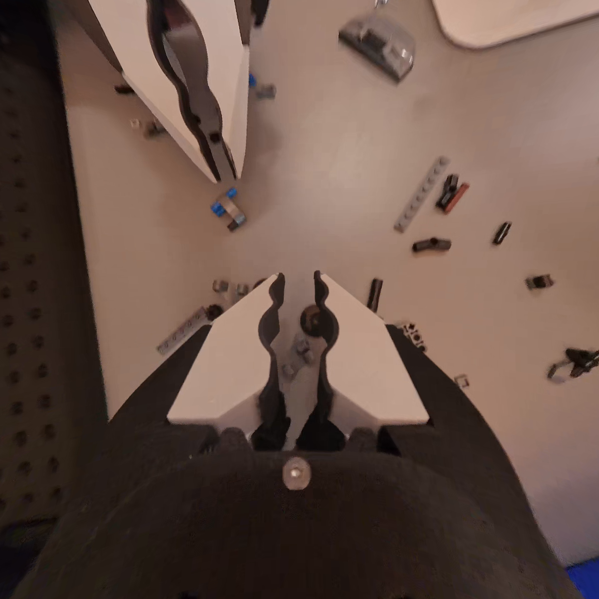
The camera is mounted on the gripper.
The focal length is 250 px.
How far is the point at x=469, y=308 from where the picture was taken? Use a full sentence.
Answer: The point at x=469, y=308 appears at a camera distance of 177 millimetres.
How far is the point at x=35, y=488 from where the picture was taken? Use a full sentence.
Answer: The point at x=35, y=488 appears at a camera distance of 177 millimetres.
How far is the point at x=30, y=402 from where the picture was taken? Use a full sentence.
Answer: The point at x=30, y=402 appears at a camera distance of 182 millimetres.
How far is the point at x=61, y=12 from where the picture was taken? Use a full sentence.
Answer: The point at x=61, y=12 appears at a camera distance of 238 millimetres.
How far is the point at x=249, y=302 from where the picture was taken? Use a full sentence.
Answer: The point at x=249, y=302 appears at a camera distance of 106 millimetres.
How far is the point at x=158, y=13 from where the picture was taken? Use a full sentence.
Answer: The point at x=158, y=13 appears at a camera distance of 124 millimetres.
